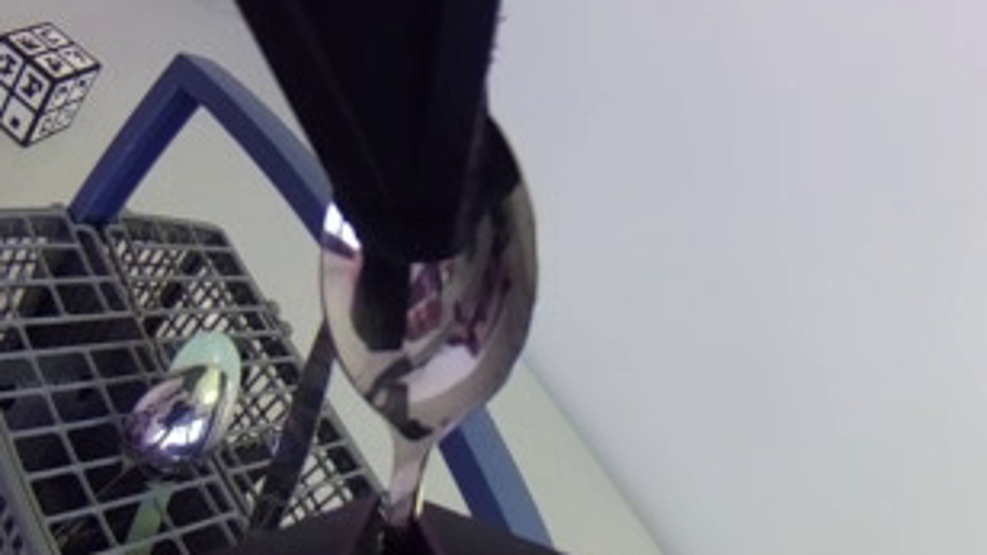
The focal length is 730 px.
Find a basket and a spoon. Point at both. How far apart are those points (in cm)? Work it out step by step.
Basket: at (56, 309), depth ≈ 24.3 cm
Spoon: at (424, 322), depth ≈ 8.4 cm
Difference in the image plane ≈ 12.7 cm
Depth difference = 24.3 − 8.4 = 15.9 cm
Total distance = √(difference in the image plane² + depth difference²) = √(12.7² + 15.9²) = 20.3 cm
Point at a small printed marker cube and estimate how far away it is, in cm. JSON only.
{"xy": [40, 72], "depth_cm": 42.9}
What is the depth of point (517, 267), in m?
0.085
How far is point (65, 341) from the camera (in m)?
0.238
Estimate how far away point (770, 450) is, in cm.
65.1
